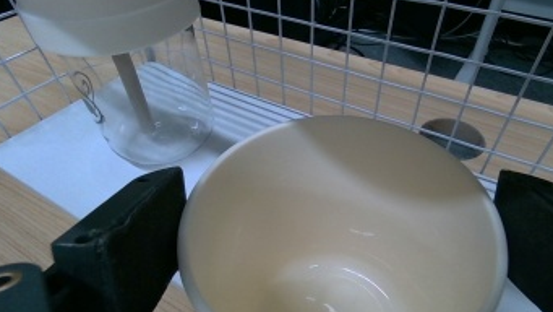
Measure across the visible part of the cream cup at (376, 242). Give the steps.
True size ≈ 7.9 cm
Edge pixels: (179, 242), (505, 242)
Apparent size = 505 - 179 = 326 px
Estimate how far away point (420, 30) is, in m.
1.678
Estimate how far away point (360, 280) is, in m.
0.134
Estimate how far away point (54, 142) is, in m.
0.252
